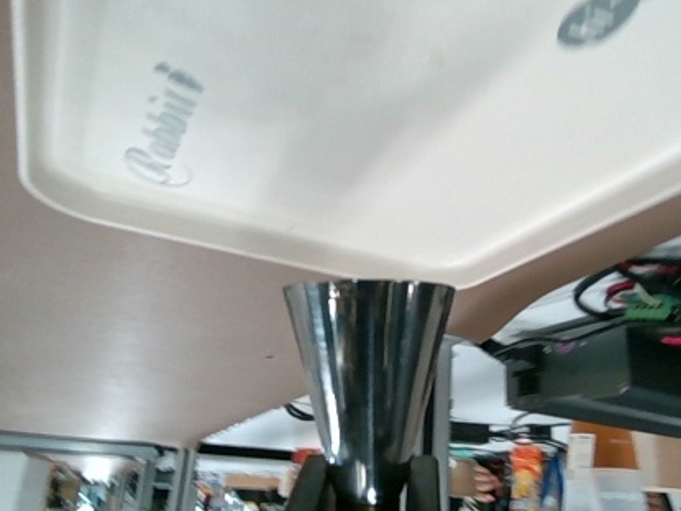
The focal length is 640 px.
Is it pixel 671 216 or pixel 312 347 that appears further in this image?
pixel 671 216

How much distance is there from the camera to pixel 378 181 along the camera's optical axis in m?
0.27

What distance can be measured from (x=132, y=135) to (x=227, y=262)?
0.14 meters

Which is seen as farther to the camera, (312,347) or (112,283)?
(112,283)

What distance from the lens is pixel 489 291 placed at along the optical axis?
14.68 inches

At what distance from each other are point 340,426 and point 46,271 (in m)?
0.34

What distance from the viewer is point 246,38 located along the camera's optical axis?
194 mm

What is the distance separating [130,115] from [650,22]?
0.18 m

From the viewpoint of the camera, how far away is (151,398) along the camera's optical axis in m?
0.89

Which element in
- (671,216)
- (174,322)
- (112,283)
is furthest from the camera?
(174,322)

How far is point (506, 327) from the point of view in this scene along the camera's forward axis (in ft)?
1.49

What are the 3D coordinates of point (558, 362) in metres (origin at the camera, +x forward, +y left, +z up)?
(0.459, -0.163, -0.080)

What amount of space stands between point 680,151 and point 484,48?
9.3 cm

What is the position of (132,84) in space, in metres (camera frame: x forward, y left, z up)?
(0.220, 0.068, 0.056)

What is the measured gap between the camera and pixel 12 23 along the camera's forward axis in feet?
0.66

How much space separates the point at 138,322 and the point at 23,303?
0.08 m

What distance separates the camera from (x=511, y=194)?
0.27 m

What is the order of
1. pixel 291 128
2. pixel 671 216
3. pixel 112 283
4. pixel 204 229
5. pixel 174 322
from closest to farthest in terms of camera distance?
pixel 291 128
pixel 671 216
pixel 204 229
pixel 112 283
pixel 174 322

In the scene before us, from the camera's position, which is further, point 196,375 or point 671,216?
point 196,375

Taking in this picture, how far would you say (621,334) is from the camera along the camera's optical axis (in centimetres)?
39.9

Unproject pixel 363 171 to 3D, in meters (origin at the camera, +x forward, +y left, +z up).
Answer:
(0.264, -0.010, 0.034)

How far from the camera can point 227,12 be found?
18.4cm

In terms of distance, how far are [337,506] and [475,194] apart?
0.551 ft
